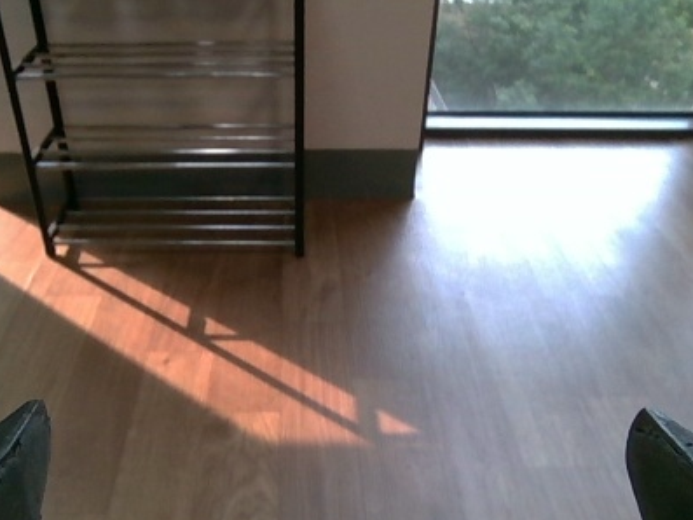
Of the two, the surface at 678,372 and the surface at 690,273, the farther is the surface at 690,273.
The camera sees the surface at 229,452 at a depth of 0.89 meters.
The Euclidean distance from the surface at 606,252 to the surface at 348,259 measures 0.49 meters.
